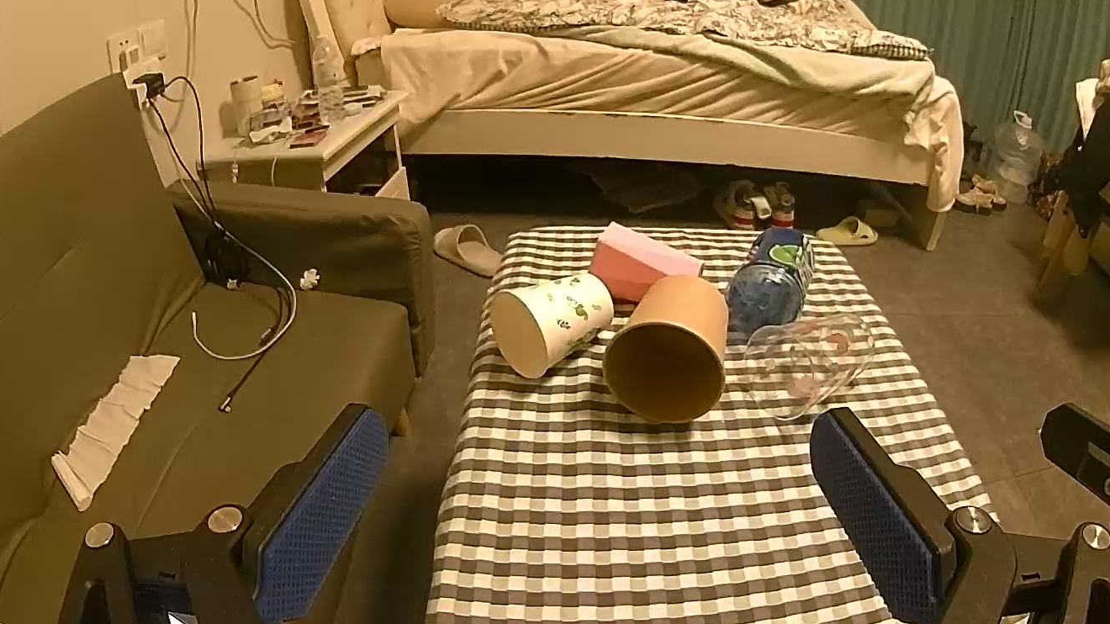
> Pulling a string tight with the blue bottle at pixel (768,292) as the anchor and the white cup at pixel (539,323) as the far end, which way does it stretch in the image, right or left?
left
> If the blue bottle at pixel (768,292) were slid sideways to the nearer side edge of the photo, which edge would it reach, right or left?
right
